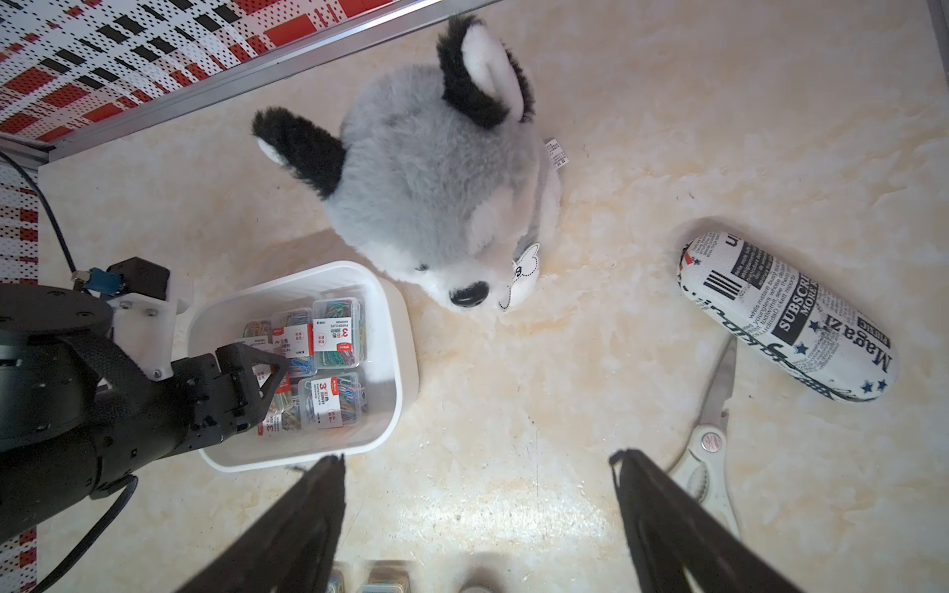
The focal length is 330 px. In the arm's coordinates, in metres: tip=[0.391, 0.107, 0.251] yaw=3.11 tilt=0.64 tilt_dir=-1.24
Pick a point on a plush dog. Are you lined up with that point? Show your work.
Plush dog: pixel (436, 182)
Spot straight below the gripper: (541, 381)
Error right in the picture ≈ -0.026 m
Error up in the picture ≈ 0.096 m
Picture right, in the arm's axes = (cos(yaw), sin(yaw)) = (cos(3.11), sin(3.11)) = (-1.000, 0.032)
Picture up, in the arm's axes = (-sin(yaw), cos(yaw)) = (-0.032, -1.000)
Move = error right × picture right + error up × picture up = -0.026 × (-1.000, 0.032) + 0.096 × (-0.032, -1.000) = (0.023, -0.097) m
New position = tip + move = (0.391, 0.107) + (0.023, -0.097) = (0.414, 0.010) m
Distance to move = √(0.023² + (-0.097)²) = 0.100 m
Lined up (within 0.02 m)? 0.100 ≥ 0.02, so no
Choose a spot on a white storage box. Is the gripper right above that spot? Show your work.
White storage box: pixel (245, 445)
Spot straight below the gripper: (541, 381)
Error right in the picture ≈ -0.316 m
Error up in the picture ≈ -0.073 m
Picture right, in the arm's axes = (cos(yaw), sin(yaw)) = (cos(3.11), sin(3.11)) = (-1.000, 0.032)
Picture up, in the arm's axes = (-sin(yaw), cos(yaw)) = (-0.032, -1.000)
Move = error right × picture right + error up × picture up = -0.316 × (-1.000, 0.032) + (-0.073) × (-0.032, -1.000) = (0.318, 0.063) m
New position = tip + move = (0.391, 0.107) + (0.318, 0.063) = (0.709, 0.170) m
Distance to move = √(0.318² + 0.063²) = 0.324 m
Lined up (within 0.02 m)? 0.324 ≥ 0.02, so no
